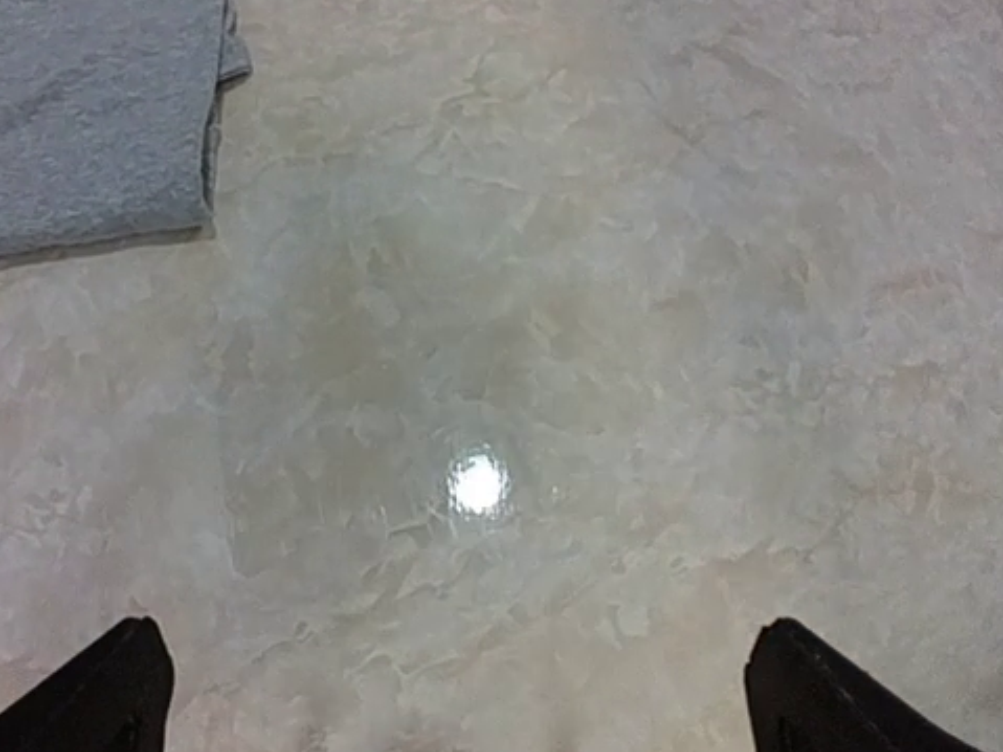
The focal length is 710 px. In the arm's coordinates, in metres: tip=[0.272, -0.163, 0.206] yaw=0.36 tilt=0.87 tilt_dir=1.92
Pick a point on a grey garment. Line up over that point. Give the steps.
Grey garment: at (63, 135)
Going straight down, the gripper lands at: (447, 632)
Gap right in the picture ~ -0.223 m
Gap up in the picture ~ 0.245 m
Picture right, in the arm's axes = (cos(yaw), sin(yaw)) = (cos(0.36), sin(0.36)) = (0.936, 0.352)
Picture up, in the arm's axes = (-sin(yaw), cos(yaw)) = (-0.352, 0.936)
Move = gap right * picture right + gap up * picture up = -0.223 * (0.936, 0.352) + 0.245 * (-0.352, 0.936) = (-0.295, 0.151) m
Target = tip + move = (0.272, -0.163) + (-0.295, 0.151) = (-0.023, -0.012) m
Distance to move = sqrt((-0.295)**2 + 0.151**2) = 0.331 m
Already lined up (within 0.02 m)? 0.331 >= 0.02, so no
